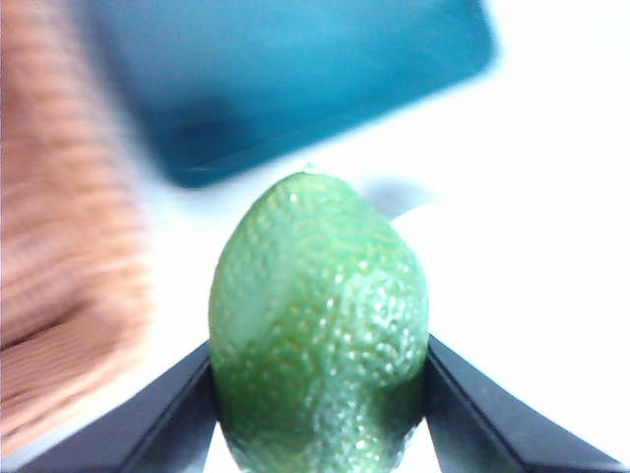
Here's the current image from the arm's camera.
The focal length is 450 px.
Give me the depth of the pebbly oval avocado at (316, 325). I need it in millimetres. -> 82 millimetres or so.
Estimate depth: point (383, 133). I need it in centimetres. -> I'd say 31.4 centimetres.
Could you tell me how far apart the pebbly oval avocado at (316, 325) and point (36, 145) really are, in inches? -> The distance is about 7.6 inches.
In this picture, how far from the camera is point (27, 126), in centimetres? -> Its depth is about 20.2 centimetres.
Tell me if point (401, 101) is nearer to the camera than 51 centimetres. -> Yes.
